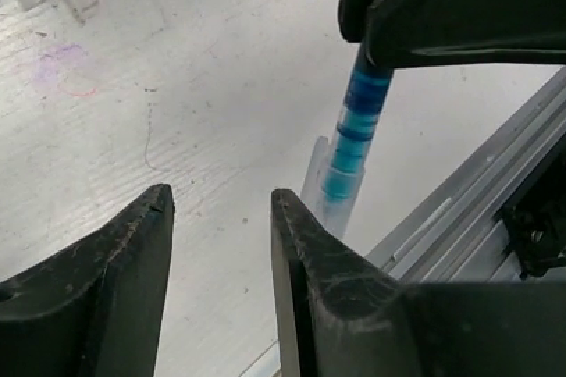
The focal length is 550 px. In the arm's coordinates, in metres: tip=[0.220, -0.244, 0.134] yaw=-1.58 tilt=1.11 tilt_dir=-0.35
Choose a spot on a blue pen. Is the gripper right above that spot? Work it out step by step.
Blue pen: at (335, 174)
Spot straight below the gripper: (81, 200)
Error right in the picture ~ 0.023 m
Error up in the picture ~ 0.007 m
Picture right, in the arm's axes = (cos(yaw), sin(yaw)) = (cos(-1.58), sin(-1.58)) = (-0.009, -1.000)
Picture up, in the arm's axes = (-sin(yaw), cos(yaw)) = (1.000, -0.009)
Move = error right * picture right + error up * picture up = 0.023 * (-0.009, -1.000) + 0.007 * (1.000, -0.009) = (0.007, -0.023) m
Goal = tip + move = (0.220, -0.244) + (0.007, -0.023) = (0.227, -0.267) m
Distance to move = sqrt(0.007**2 + (-0.023)**2) = 0.024 m
Lined up (within 0.02 m)? 0.024 >= 0.02, so no
